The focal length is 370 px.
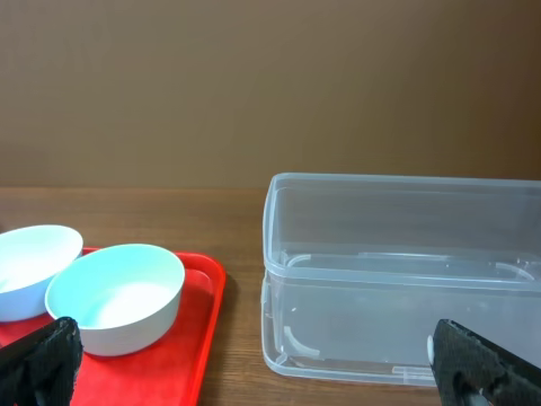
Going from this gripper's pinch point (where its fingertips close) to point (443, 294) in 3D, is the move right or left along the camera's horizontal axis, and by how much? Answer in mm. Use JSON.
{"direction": "right", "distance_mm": 123}

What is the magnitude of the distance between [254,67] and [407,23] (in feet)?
0.723

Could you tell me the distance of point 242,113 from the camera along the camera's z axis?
570mm

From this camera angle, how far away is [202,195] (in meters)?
0.601

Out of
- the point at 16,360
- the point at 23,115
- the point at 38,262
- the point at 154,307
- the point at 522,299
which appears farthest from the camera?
the point at 23,115

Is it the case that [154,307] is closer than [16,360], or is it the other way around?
[16,360]

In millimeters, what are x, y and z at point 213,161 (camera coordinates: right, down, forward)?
(-95, -69, 608)

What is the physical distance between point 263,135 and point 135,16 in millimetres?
251

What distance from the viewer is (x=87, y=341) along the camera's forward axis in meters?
0.284

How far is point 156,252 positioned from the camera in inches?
14.40

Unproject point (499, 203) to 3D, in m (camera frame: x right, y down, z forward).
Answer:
(0.256, 0.000, 0.416)

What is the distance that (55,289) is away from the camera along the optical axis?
315 mm

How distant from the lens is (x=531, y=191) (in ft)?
1.332

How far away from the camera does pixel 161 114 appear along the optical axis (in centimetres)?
57.1

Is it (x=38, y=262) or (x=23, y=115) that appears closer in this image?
(x=38, y=262)

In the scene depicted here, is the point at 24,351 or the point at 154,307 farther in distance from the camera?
the point at 154,307

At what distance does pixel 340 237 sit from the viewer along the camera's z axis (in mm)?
450

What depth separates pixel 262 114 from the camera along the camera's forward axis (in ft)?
1.872

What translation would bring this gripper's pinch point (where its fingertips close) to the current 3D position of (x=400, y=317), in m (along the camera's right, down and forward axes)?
(0.103, 0.053, 0.187)

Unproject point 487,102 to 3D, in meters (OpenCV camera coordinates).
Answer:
(0.326, -0.152, 0.558)

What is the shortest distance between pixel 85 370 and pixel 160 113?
39.4 cm

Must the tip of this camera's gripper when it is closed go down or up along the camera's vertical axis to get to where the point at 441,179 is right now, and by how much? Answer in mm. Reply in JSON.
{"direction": "up", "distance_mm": 60}

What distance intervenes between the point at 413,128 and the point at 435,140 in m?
0.044

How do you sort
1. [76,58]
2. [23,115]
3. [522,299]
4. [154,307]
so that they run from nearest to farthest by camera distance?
[522,299] → [154,307] → [76,58] → [23,115]

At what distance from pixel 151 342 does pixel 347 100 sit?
0.432 metres

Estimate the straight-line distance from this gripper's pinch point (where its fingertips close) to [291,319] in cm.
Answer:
21.9

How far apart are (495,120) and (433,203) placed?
0.255 meters
